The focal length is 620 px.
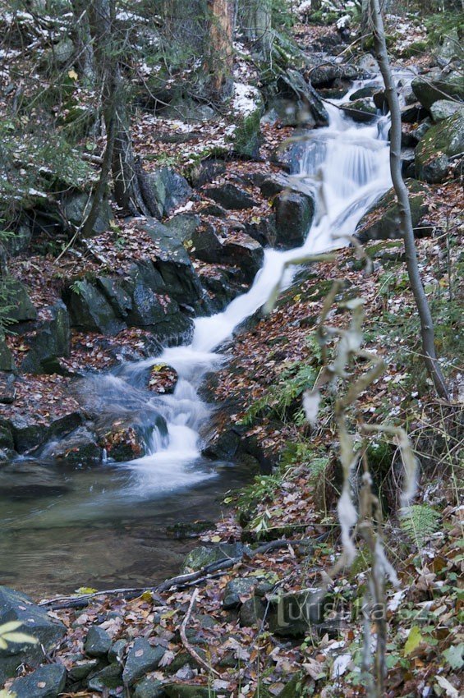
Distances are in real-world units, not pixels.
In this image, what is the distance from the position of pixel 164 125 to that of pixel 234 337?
7.33 meters

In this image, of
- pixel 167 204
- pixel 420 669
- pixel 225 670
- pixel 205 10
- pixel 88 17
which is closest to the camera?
pixel 420 669

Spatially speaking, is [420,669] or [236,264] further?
[236,264]

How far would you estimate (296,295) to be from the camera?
10945mm

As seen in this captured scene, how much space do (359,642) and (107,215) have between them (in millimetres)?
11239

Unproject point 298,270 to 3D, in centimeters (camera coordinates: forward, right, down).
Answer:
(1227, 132, -156)

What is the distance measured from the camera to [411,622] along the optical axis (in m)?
2.96

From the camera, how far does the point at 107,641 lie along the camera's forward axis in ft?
13.1

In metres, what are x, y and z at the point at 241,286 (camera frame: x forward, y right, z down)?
(13.34, 0.21, -1.36)

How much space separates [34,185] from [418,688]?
11275 mm

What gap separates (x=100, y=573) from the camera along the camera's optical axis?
548 centimetres

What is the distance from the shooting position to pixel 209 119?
54.2ft

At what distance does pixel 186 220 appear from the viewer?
14.0 m

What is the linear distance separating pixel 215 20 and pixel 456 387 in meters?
9.67

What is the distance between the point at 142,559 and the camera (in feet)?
18.9

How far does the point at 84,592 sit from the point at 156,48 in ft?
29.8

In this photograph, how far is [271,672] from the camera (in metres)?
3.39

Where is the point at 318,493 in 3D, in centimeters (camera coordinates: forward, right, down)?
(501, 70, 117)

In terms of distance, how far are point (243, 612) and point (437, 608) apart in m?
1.48

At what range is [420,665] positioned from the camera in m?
2.69

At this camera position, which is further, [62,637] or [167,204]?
[167,204]

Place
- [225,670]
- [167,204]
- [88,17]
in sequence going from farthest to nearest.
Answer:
[167,204] > [88,17] > [225,670]
